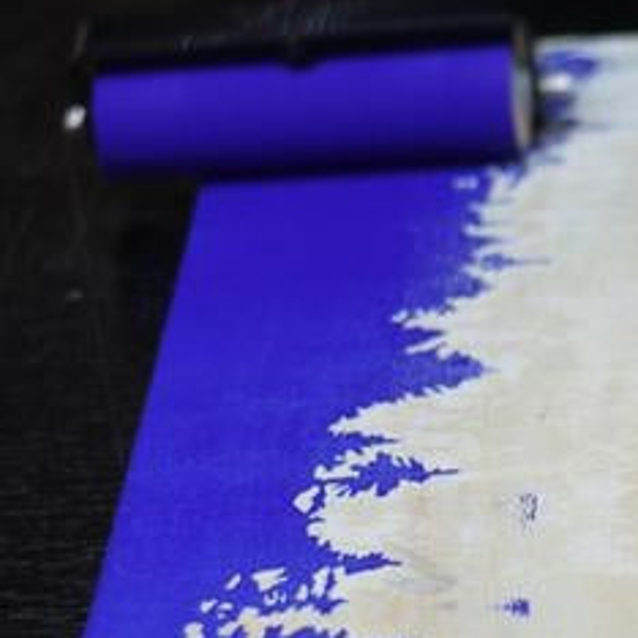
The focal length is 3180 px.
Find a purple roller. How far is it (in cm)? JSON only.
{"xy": [314, 115], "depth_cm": 74.3}
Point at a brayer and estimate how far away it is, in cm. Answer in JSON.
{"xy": [312, 74], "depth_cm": 74.3}
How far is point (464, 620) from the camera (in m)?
0.63
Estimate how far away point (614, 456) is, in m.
0.67
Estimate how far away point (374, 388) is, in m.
0.69
